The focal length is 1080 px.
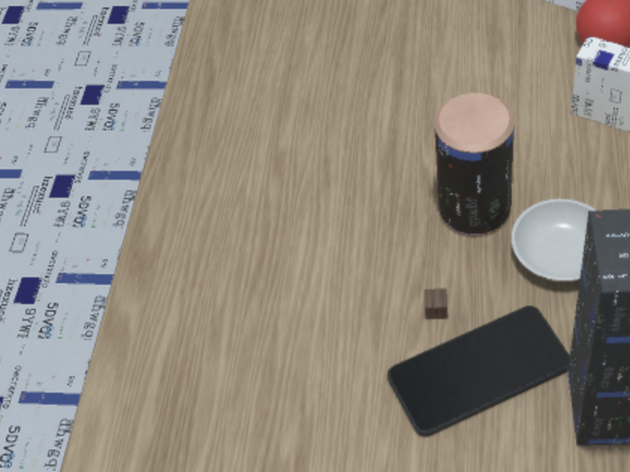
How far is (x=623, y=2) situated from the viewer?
1039 mm

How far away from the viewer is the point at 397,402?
876 millimetres

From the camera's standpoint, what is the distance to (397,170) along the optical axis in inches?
40.22

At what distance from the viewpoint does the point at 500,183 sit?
2.992 feet

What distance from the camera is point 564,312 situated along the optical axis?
906mm

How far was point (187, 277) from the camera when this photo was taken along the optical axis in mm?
977

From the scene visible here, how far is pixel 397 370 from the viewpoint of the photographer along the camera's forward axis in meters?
0.88
